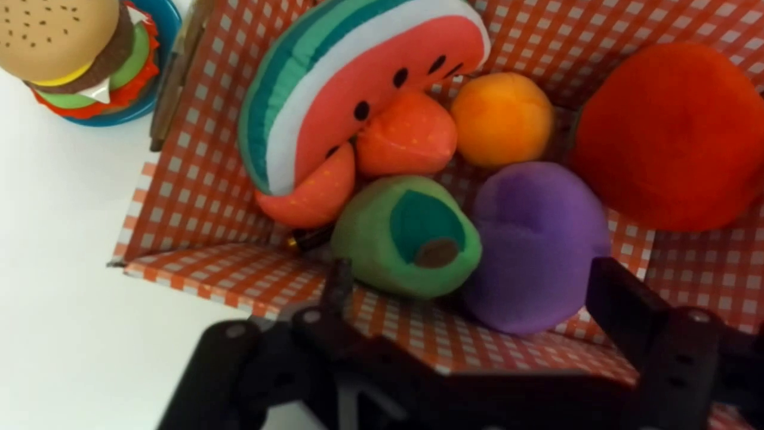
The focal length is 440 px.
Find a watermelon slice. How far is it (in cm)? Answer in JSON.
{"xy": [358, 89], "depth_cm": 16.7}
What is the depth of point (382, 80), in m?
0.172
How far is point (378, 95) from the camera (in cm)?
17.6
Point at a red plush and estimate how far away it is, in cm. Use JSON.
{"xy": [668, 137], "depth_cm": 17.0}
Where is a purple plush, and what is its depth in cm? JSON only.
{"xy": [537, 257], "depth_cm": 18.3}
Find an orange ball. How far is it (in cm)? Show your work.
Location: (501, 120)
Opposite edges: (456, 128), (553, 109)
Size in pixels = √((553 - 456)² + (128 - 109)²) = 99 px
Physical size ≈ 5.0 cm
Distance from the camera = focal length · physical size / size in pixels = 440 · 5.0 / 99 = 22.2 cm
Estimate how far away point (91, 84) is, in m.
0.228
